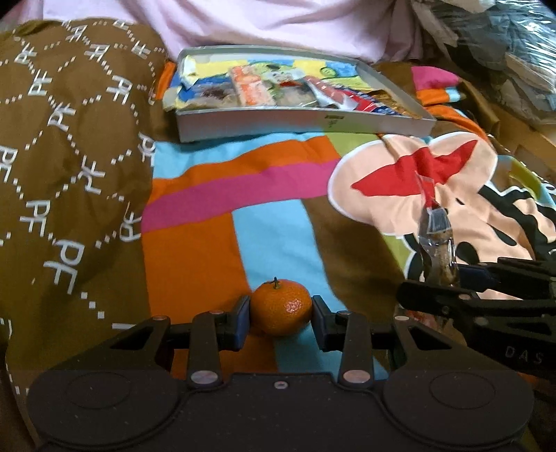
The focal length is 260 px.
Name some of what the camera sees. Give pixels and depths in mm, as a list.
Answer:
- grey box [306,120]: 263 mm
- colourful bedspread [278,229]: 213 mm
- mandarin [281,307]: 132 mm

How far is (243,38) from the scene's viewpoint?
35.2cm

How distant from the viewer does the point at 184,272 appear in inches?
6.94

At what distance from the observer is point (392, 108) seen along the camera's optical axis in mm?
306

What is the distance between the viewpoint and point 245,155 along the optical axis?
0.849 feet

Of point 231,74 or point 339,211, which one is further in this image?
point 231,74

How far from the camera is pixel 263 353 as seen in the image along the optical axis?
0.499ft

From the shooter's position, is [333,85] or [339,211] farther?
[333,85]

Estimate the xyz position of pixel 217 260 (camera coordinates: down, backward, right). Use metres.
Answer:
(0.014, -0.187, -0.047)

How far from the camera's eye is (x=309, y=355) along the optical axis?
6.07 inches

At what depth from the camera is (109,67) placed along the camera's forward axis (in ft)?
0.608

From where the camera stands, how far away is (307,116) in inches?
10.18

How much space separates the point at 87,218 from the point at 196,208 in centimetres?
9.0

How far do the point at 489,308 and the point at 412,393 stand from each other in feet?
0.280

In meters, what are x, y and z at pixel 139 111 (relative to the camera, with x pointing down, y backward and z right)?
(-0.132, -0.215, -0.145)

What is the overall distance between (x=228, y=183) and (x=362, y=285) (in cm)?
14.5

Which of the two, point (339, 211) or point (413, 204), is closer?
point (339, 211)

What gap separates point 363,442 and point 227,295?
145 mm
